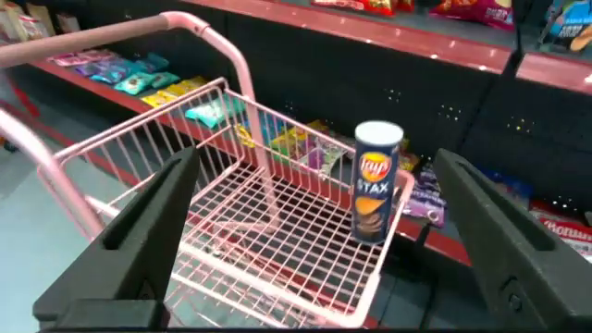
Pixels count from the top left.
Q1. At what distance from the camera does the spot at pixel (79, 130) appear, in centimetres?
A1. 167.1 centimetres, roughly.

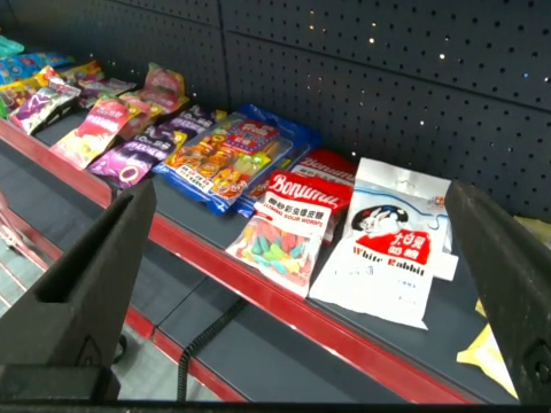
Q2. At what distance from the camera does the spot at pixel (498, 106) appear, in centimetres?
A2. 48.4 centimetres, roughly.

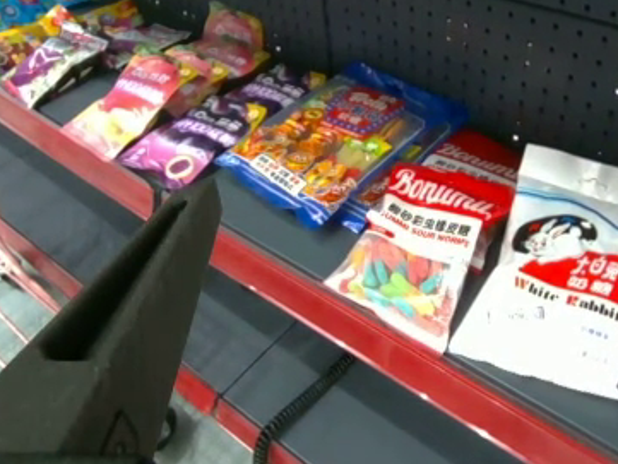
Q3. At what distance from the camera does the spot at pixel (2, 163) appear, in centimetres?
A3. 142.8 centimetres, roughly.

